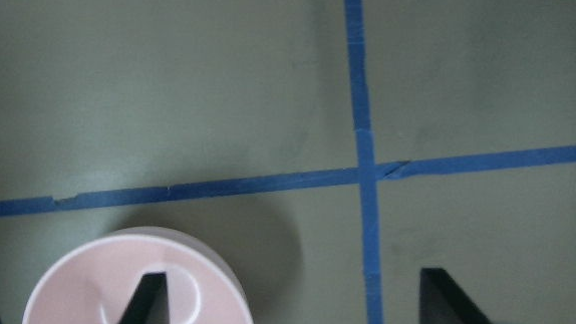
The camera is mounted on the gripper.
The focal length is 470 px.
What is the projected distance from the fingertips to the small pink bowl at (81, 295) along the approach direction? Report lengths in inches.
roughly 3.9 inches

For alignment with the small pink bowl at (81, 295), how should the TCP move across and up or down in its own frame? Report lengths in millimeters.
113 millimeters left; 54 millimeters down

